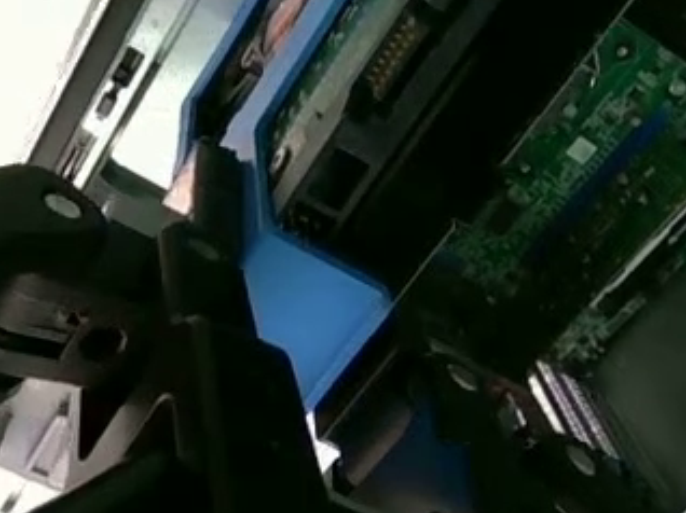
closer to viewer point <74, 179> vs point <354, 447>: point <354, 447>
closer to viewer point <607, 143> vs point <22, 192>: point <22, 192>
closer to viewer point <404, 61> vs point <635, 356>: point <404, 61>
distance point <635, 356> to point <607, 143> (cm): 12.7
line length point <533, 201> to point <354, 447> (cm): 38.6
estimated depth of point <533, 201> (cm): 49.6
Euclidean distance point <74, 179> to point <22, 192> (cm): 20.5
